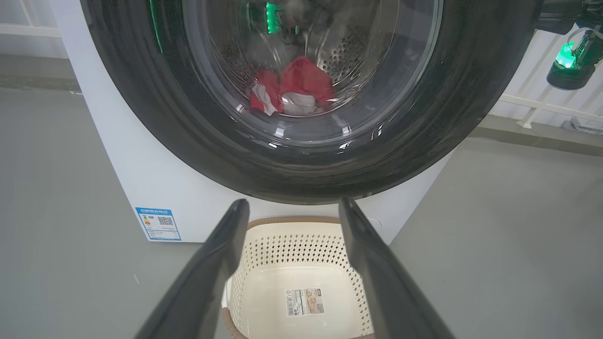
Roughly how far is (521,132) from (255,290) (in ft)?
5.489

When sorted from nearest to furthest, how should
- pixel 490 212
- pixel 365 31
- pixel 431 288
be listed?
1. pixel 365 31
2. pixel 431 288
3. pixel 490 212

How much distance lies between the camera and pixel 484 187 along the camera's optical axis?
38.05 inches

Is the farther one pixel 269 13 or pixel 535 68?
pixel 535 68

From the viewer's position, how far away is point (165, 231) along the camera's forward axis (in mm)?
508

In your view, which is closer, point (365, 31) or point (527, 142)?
point (365, 31)

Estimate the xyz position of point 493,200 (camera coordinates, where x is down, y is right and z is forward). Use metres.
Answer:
(0.076, 0.776, 0.901)

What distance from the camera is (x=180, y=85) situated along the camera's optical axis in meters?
0.290

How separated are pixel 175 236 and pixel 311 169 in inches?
14.57

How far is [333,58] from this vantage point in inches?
15.26

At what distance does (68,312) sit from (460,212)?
3.644 feet

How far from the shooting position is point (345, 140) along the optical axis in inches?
15.02

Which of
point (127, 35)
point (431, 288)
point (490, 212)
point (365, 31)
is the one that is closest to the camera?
point (127, 35)

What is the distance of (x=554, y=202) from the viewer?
952 millimetres

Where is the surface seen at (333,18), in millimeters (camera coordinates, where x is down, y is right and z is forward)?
(-254, 49, 348)

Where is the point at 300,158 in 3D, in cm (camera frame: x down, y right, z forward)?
(-3.7, -0.3, 37.3)

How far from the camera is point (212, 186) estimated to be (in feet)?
1.405

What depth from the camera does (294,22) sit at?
0.358 meters

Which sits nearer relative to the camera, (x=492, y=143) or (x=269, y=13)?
(x=269, y=13)

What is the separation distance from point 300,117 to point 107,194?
60.7cm

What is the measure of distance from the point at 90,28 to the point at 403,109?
39.4 centimetres

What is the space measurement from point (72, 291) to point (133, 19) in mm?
538

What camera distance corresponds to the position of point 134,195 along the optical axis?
42.9 centimetres
